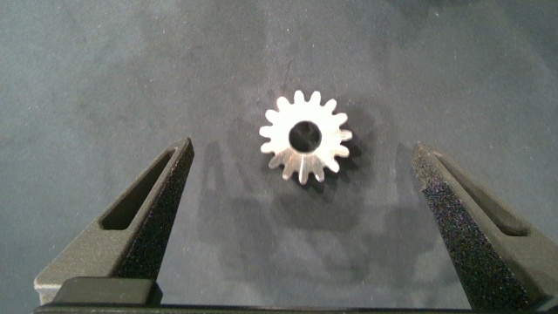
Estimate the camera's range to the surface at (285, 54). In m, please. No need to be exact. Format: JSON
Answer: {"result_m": 0.15}
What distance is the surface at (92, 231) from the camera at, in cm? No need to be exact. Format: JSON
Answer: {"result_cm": 8}
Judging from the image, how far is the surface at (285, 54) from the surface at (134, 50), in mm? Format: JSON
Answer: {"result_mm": 83}
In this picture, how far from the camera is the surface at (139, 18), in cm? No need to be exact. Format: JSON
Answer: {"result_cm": 15}
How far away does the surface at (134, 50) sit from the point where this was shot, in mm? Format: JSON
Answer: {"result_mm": 155}
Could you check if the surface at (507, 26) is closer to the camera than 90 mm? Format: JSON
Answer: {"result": false}
